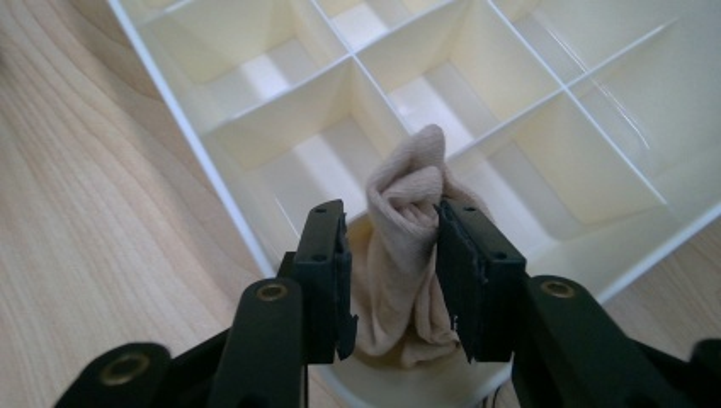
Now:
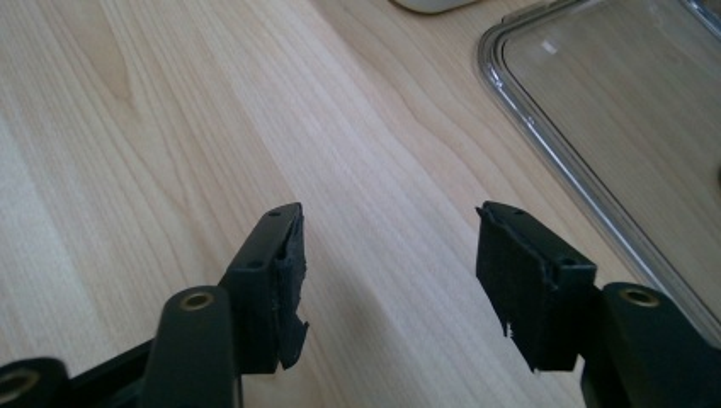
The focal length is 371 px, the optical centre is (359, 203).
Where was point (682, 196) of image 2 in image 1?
out of view
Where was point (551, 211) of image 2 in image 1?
out of view
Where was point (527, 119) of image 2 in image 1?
out of view
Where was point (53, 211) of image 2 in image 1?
out of view
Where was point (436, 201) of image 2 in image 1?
out of view
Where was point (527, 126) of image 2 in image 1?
out of view
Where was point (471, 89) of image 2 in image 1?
out of view
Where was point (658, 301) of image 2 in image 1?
on the gripper
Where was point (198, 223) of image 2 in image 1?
out of view
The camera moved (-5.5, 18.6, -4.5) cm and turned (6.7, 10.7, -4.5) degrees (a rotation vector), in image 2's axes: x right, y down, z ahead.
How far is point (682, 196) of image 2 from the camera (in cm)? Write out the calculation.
Same point in image 1: out of view, so can't triangulate
Depth by eye ~ 19.6 cm
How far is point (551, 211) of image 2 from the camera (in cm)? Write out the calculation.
Same point in image 1: out of view, so can't triangulate
Depth by eye ~ 17.3 cm
